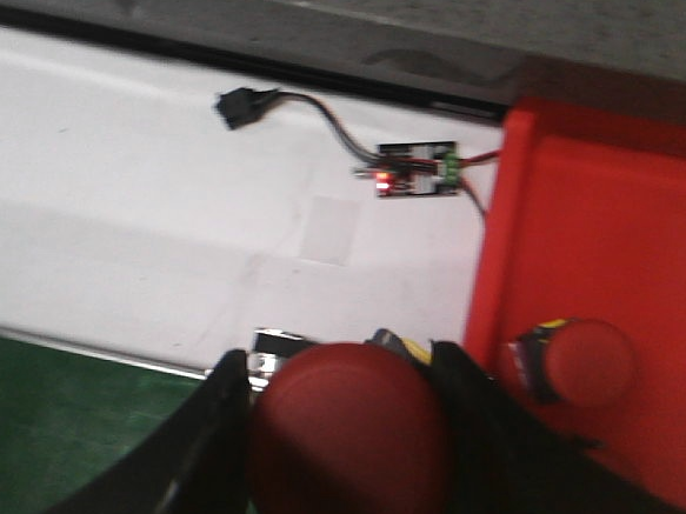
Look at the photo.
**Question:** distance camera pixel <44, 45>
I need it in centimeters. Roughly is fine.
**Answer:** About 38cm from the camera.

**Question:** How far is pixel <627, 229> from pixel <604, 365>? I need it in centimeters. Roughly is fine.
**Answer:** Approximately 12cm.

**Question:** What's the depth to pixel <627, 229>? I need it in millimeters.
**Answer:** 333mm from the camera.

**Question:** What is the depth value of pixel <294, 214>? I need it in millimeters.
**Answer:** 350mm or so.

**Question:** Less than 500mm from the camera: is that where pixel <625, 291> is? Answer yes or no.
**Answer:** yes

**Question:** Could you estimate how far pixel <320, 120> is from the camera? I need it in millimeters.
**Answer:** About 363mm from the camera.

